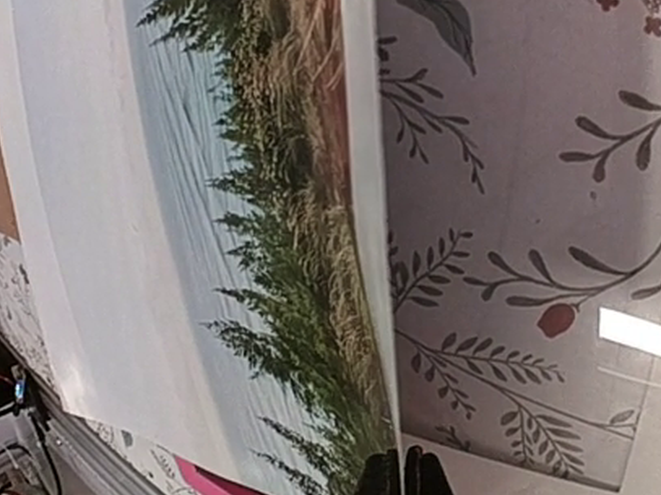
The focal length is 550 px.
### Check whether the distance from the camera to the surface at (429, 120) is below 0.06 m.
no

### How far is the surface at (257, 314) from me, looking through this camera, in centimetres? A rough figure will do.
It's 18 cm away.

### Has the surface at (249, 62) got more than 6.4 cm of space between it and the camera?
yes

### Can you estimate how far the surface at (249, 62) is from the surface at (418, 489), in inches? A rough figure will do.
Roughly 4 in in a straight line.

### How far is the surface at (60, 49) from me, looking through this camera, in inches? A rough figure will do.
I'd say 9 in.

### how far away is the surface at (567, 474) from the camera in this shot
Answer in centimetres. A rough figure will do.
The depth is 14 cm.

